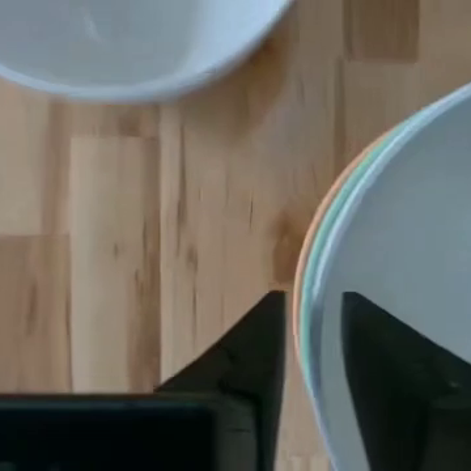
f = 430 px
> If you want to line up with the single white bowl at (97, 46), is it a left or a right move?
Left
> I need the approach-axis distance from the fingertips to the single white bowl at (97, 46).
~13.0 centimetres
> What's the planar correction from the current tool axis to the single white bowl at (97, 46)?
10.1 centimetres to the left; 7.4 centimetres up
